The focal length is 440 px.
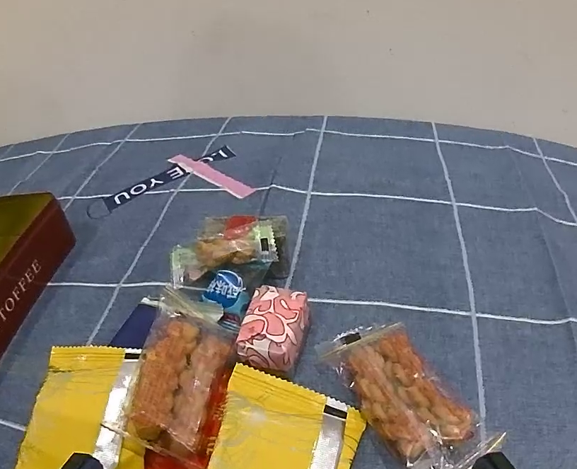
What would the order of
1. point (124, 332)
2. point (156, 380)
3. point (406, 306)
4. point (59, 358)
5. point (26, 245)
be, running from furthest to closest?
point (26, 245) > point (406, 306) > point (124, 332) > point (59, 358) > point (156, 380)

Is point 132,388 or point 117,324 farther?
point 117,324

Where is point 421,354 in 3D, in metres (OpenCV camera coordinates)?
(0.078, 0.068, 0.241)

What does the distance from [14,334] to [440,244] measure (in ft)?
1.091

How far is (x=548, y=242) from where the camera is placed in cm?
31.5

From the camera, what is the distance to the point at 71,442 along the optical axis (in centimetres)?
16.9

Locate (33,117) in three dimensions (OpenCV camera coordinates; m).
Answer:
(-0.387, -0.203, 0.580)

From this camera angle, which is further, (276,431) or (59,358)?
(59,358)

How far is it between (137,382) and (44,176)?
397mm

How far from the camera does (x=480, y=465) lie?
8.6 cm

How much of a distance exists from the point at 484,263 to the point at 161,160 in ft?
1.114

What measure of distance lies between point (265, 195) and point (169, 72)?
257 mm

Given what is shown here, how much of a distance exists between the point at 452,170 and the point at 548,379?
0.777 ft

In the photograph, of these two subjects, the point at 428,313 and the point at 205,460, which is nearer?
the point at 205,460

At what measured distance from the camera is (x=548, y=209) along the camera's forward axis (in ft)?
1.150

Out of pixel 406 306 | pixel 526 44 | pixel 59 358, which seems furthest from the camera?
pixel 526 44

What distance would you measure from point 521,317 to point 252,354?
6.98 inches

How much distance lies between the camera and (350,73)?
480 mm

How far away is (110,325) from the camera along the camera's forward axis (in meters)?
0.278

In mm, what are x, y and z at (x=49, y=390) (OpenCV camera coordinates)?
(-127, 76, 193)

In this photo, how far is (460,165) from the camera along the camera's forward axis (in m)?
0.411

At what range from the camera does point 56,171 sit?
486 mm

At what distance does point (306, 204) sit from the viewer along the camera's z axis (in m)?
0.368
